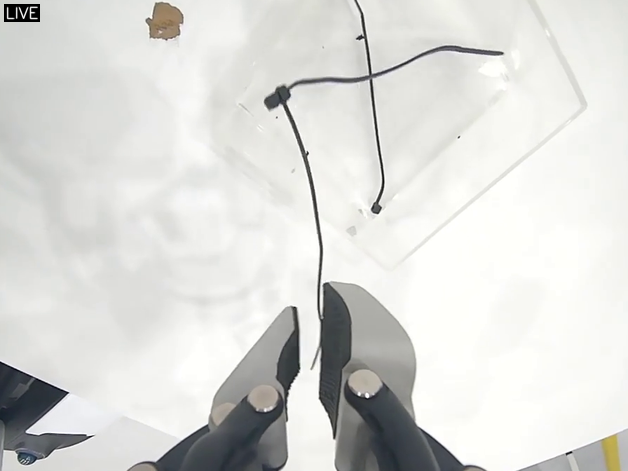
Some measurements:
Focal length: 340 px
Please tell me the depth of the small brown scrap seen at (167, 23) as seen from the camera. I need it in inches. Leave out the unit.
4.8
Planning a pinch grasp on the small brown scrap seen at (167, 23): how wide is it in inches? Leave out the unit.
0.5
